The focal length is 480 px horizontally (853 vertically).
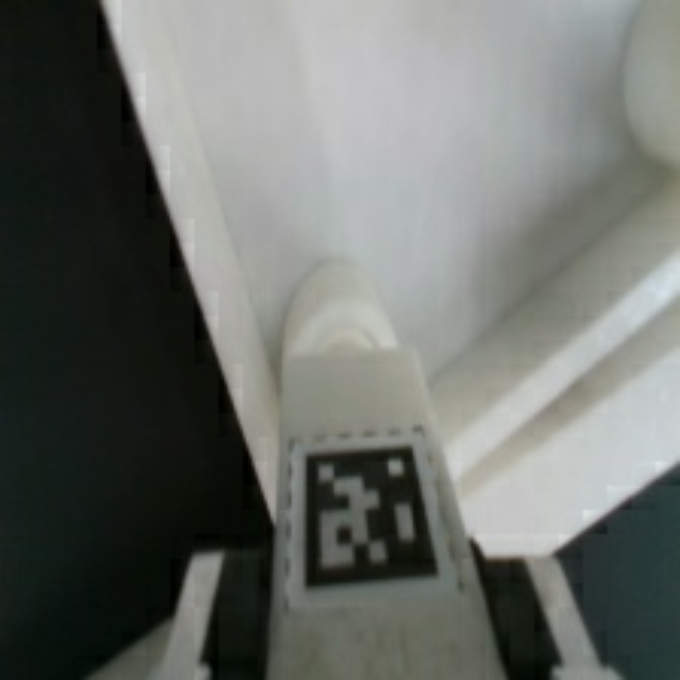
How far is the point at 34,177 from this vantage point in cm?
13.7

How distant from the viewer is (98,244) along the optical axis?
14.2 cm

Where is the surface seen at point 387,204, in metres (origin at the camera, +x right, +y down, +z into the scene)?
(0.013, -0.023, 0.150)

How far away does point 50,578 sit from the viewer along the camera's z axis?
0.157 metres

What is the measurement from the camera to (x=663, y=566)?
185 millimetres

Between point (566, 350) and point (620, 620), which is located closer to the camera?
point (566, 350)

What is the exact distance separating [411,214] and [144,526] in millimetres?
104

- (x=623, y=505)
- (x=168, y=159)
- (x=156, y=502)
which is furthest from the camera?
(x=623, y=505)

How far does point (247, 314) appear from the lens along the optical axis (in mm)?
140

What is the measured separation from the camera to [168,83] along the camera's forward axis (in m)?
0.120

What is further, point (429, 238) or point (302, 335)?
point (429, 238)

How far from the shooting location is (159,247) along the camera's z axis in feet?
0.473

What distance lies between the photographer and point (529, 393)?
0.136m

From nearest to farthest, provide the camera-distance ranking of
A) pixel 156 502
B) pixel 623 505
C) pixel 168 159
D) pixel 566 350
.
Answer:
1. pixel 168 159
2. pixel 566 350
3. pixel 156 502
4. pixel 623 505

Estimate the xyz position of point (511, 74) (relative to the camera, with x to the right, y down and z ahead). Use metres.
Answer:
(0.051, -0.045, 0.147)

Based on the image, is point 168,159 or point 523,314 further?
point 523,314

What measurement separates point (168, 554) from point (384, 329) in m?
0.086

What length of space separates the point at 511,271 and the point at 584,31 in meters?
0.046

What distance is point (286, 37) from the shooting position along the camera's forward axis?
0.455 ft

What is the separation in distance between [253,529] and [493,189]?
101 mm

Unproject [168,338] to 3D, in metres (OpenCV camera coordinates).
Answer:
(-0.055, 0.001, 0.149)

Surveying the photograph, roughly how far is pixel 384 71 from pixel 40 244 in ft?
0.343

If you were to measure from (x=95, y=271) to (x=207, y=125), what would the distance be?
0.042 meters
